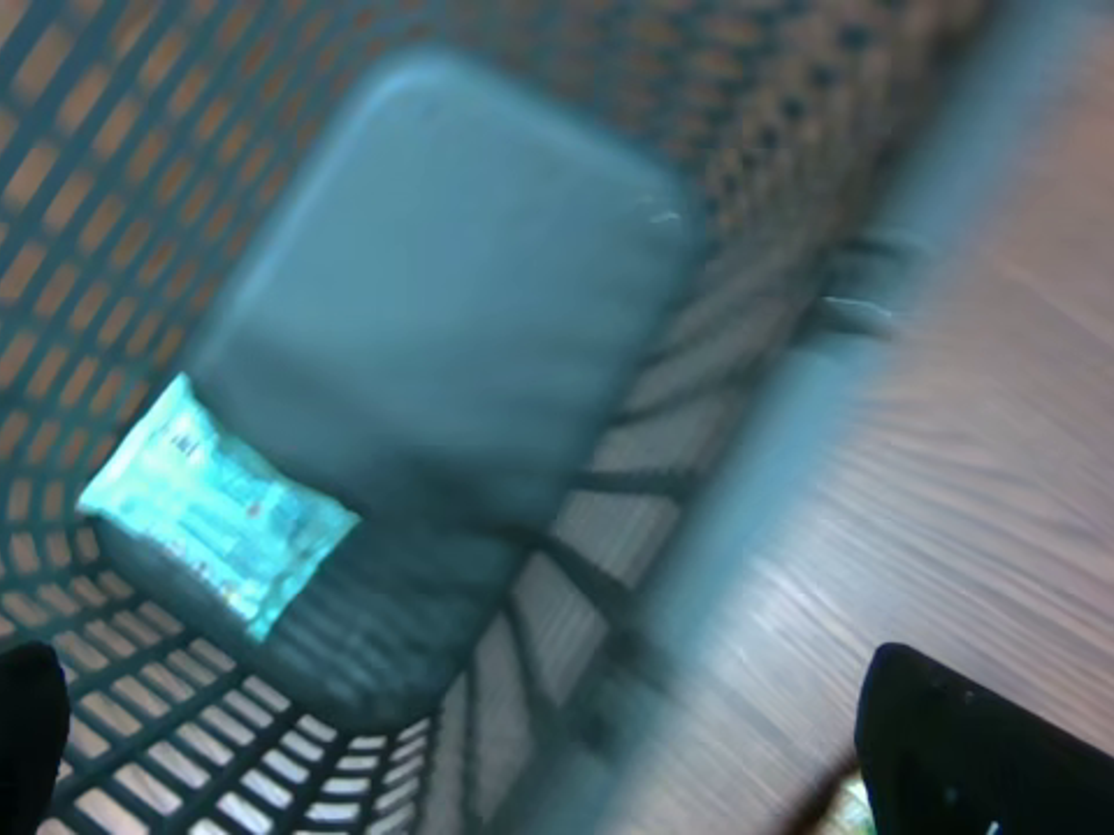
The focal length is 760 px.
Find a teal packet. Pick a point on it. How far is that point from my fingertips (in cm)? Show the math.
Where the fingertips would meet: pixel (440, 685), depth: about 9.5 cm
Teal packet: pixel (247, 529), depth: about 40.0 cm
Ahead = object depth - fingertip depth = 40.0 - 9.5 = 30.5 cm
Right of the fingertips: about -10.6 cm
Down from the fingertips: about 2.5 cm
Distance = sqrt(ahead^2 + right^2 + down^2) = sqrt(30.5^2 + (-10.6)^2 + 2.5^2) = 32.4 cm
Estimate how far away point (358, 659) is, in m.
0.41
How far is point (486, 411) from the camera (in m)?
0.42
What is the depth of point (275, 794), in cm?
30.6
